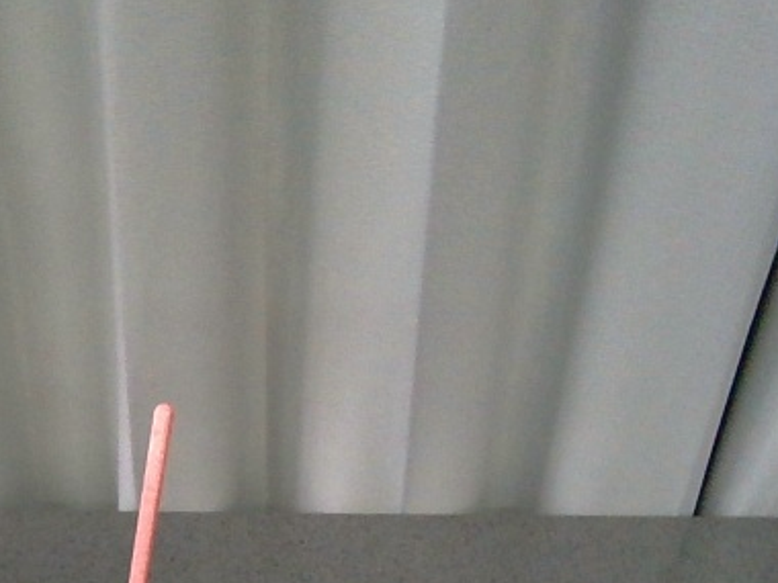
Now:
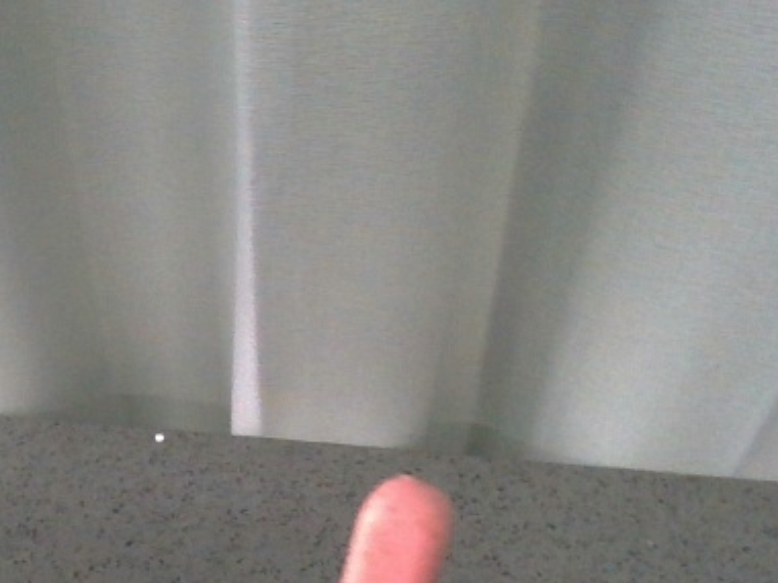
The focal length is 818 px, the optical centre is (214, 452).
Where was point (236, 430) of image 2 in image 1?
[121, 507]
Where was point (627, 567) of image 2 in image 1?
[341, 551]
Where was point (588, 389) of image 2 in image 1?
[318, 463]
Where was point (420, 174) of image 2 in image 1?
[210, 351]
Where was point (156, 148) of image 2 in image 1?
[71, 342]
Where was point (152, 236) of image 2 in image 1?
[68, 391]
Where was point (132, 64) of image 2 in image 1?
[59, 300]
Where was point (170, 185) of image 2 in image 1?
[80, 362]
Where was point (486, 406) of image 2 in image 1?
[268, 480]
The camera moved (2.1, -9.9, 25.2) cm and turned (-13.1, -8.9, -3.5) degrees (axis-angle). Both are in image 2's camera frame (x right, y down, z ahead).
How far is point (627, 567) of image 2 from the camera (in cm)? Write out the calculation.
Match in image 1: (341, 551)
Lens distortion: small
Without the rotation = (341, 551) rotated by (13.1, 8.9, 3.5) degrees = (475, 375)
Shift in y = 375 - 567 = -192 px
Pixels from centre = 375 - 452 = -77 px
Depth = (focal length * move down - pixels from centre * move ahead) / shift = (818 * (-9.9) - (-77) * 25.2) / (-192) = (-8098.2 - (-1940.4)) / (-192) = -6157.8 / (-192) = 32.1 cm
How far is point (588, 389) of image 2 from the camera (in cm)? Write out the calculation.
Match in image 1: (318, 463)
Lens distortion: small
Without the rotation = (318, 463) rotated by (13.1, 8.9, 3.5) degrees = (460, 281)
Shift in x = 460 - 588 = -128 px
Pixels from centre = 460 - 214 = 246 px
Depth = (focal length * move right - pixels from centre * move ahead) / shift = (818 * 2.1 - 246 * 25.2) / (-128) = (1717.8 - 6199.2) / (-128) = -4481.4 / (-128) = 35.0 cm
